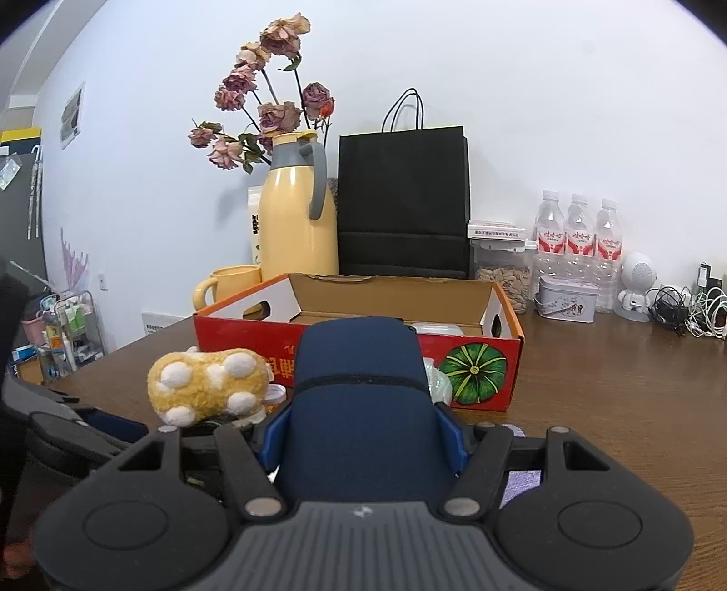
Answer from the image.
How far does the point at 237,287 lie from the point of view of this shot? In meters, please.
0.559 meters or so.
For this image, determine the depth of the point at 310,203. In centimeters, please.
About 50.4 centimeters.
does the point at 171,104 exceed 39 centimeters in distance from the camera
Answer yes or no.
Yes
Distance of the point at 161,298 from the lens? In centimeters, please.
111.3 centimeters, roughly.
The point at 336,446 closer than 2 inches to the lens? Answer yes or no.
No
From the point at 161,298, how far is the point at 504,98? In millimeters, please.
They're about 1255 millimeters apart.
